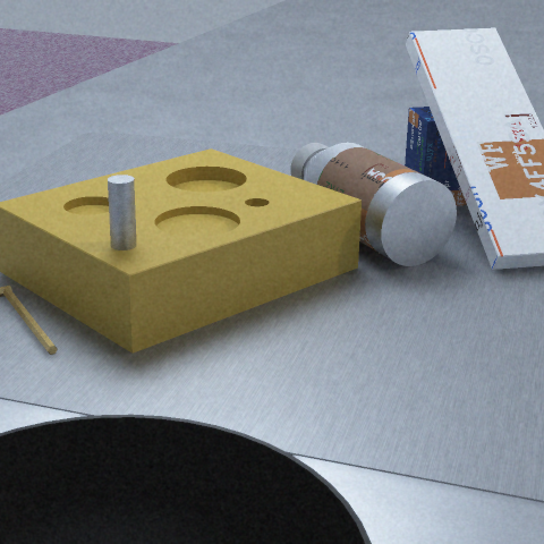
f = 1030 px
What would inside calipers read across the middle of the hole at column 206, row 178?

0.05 m

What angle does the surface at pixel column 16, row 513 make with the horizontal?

74°

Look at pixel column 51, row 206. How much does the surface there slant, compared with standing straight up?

90°

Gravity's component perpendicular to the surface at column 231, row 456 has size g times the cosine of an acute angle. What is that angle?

87°

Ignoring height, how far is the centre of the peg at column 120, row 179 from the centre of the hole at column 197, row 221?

0.05 m

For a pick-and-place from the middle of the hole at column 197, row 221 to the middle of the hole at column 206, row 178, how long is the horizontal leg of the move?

0.07 m

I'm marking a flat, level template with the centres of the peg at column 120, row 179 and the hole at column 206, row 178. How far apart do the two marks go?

0.11 m

